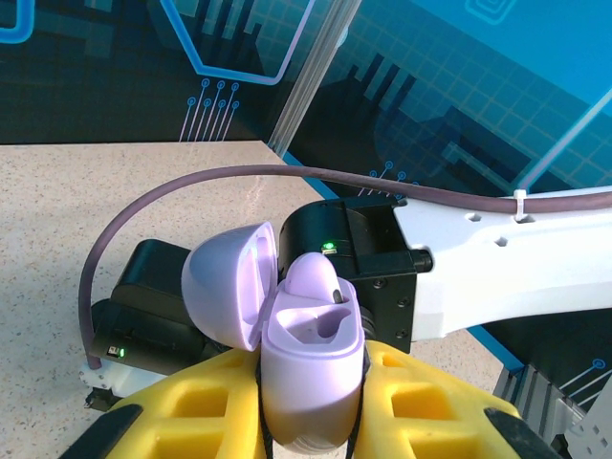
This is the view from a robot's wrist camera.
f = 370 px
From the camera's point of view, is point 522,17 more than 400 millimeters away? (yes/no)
Yes

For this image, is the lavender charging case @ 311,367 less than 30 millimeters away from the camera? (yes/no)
No

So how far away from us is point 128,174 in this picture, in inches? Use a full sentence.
Relative to the camera, point 128,174 sits at a depth of 23.2 inches.

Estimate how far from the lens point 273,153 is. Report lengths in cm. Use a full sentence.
Point 273,153 lies at roughly 89.2 centimeters from the camera.

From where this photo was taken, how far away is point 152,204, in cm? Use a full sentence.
Seen from the camera, point 152,204 lies at a depth of 56.3 centimeters.

